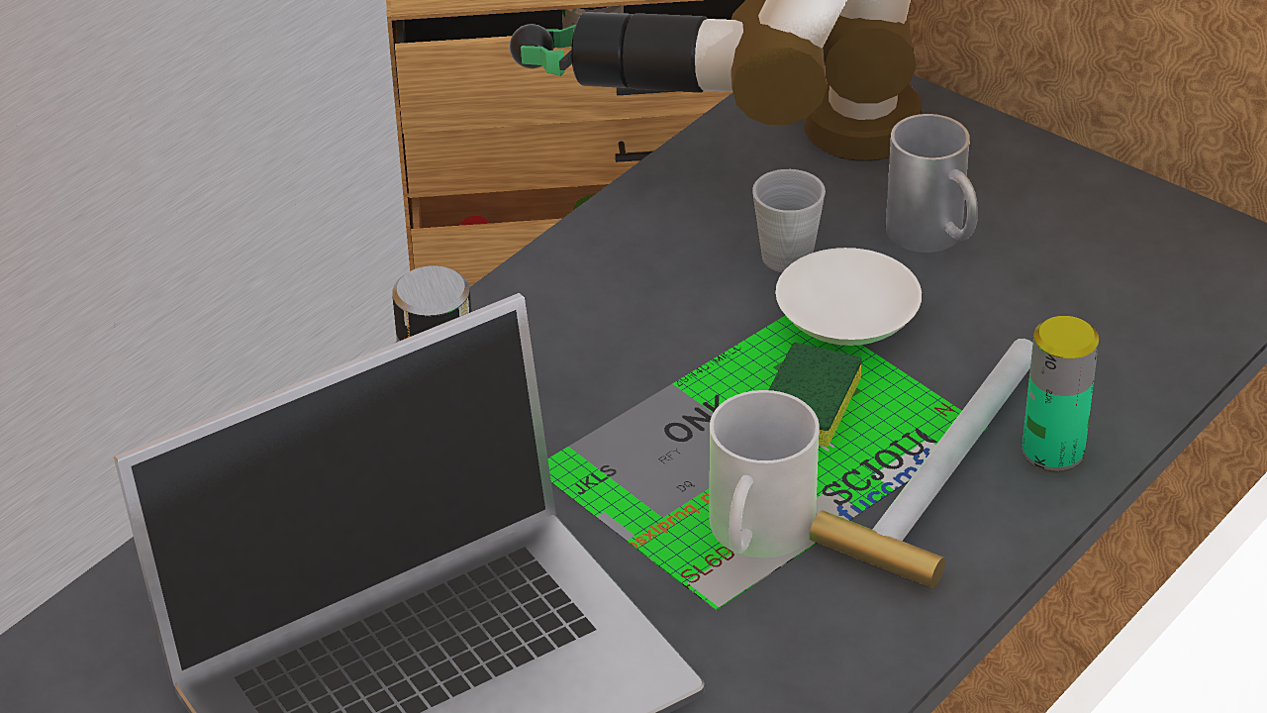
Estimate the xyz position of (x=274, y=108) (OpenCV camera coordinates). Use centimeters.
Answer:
(-58.0, -40.1, 427.8)

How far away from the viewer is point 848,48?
2506mm

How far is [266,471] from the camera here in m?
2.018

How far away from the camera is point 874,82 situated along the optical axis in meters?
2.531

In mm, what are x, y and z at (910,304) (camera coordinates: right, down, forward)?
(249, -47, 2379)

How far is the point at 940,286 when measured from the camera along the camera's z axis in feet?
7.982

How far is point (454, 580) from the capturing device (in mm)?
2135

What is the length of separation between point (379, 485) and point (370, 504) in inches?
0.67

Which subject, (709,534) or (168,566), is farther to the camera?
(709,534)

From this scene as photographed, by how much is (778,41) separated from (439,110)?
0.914m

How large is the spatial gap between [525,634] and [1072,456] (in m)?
0.495

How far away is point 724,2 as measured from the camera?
11.179ft

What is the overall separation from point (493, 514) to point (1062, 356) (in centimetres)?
48.1

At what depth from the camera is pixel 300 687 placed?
6.722 ft

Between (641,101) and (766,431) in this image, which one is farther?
(641,101)

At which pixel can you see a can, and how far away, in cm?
(1059, 393), 217.9 cm

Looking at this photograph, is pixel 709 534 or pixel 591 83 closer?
pixel 709 534

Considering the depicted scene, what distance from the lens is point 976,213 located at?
2411 mm
